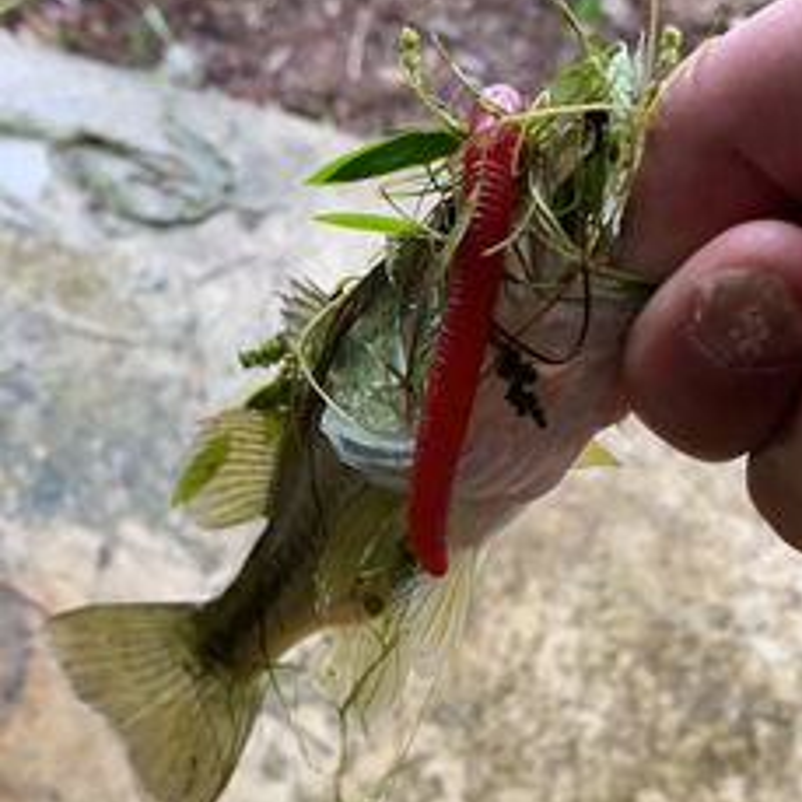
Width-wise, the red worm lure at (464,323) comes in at 0.6 cm.
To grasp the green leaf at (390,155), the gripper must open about 0.4 cm.
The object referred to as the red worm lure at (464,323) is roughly 5.9 cm long.
